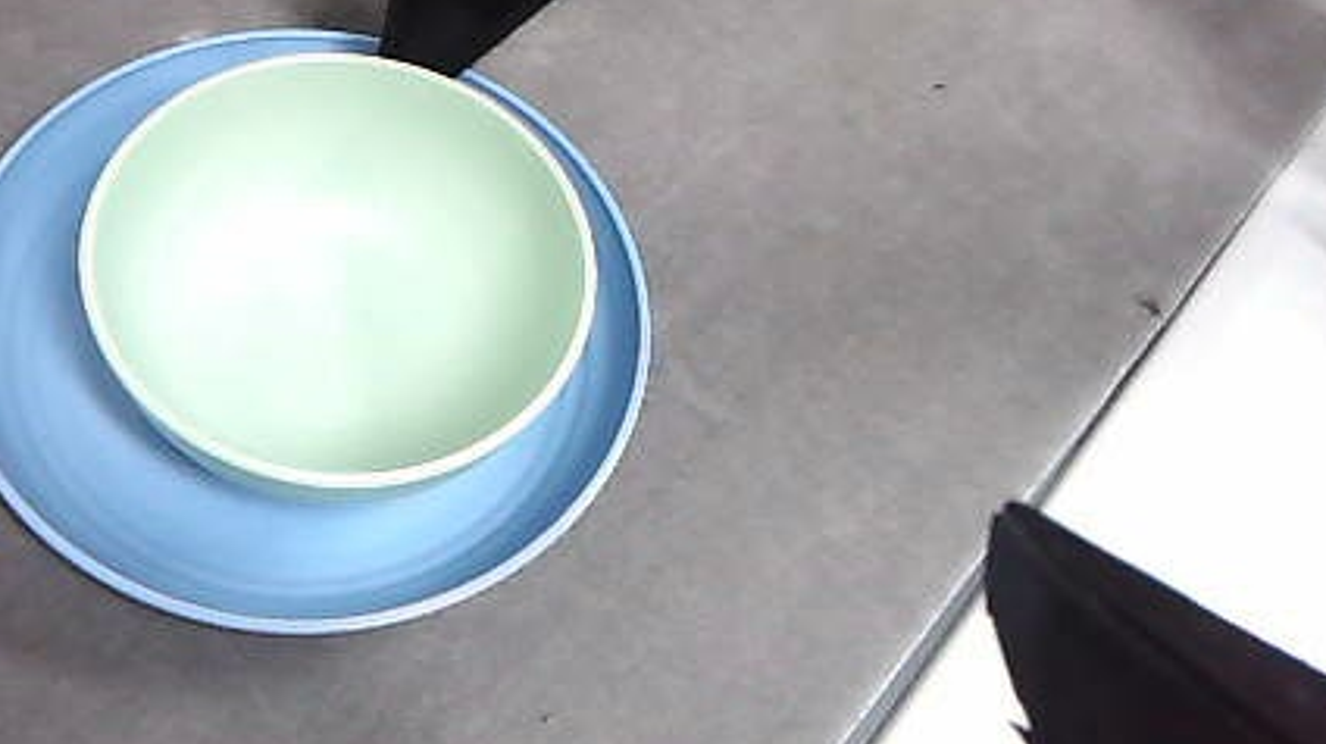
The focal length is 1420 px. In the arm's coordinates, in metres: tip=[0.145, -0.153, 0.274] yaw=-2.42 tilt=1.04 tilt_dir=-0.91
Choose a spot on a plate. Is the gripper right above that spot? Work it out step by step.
Plate: pixel (23, 367)
Where the gripper would land: below the picture
Error right in the picture ~ -0.106 m
Error up in the picture ~ 0.165 m
Picture right, in the arm's axes = (cos(yaw), sin(yaw)) = (cos(-2.42), sin(-2.42)) = (-0.751, -0.661)
Picture up, in the arm's axes = (-sin(yaw), cos(yaw)) = (0.661, -0.751)
Move = error right * picture right + error up * picture up = -0.106 * (-0.751, -0.661) + 0.165 * (0.661, -0.751) = (0.189, -0.054) m
Goal = tip + move = (0.145, -0.153) + (0.189, -0.054) = (0.334, -0.207) m
Distance to move = sqrt(0.189**2 + (-0.054)**2) = 0.197 m
Lined up (within 0.02 m)? 0.197 >= 0.02, so no
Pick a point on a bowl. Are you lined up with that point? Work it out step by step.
Bowl: pixel (342, 276)
Where the gripper would land: below the picture
Error right in the picture ~ -0.018 m
Error up in the picture ~ 0.206 m
Picture right, in the arm's axes = (cos(yaw), sin(yaw)) = (cos(-2.42), sin(-2.42)) = (-0.751, -0.661)
Picture up, in the arm's axes = (-sin(yaw), cos(yaw)) = (0.661, -0.751)
Move = error right * picture right + error up * picture up = -0.018 * (-0.751, -0.661) + 0.206 * (0.661, -0.751) = (0.150, -0.143) m
Goal = tip + move = (0.145, -0.153) + (0.150, -0.143) = (0.295, -0.296) m
Distance to move = sqrt(0.150**2 + (-0.143)**2) = 0.207 m
Lined up (within 0.02 m)? 0.207 >= 0.02, so no
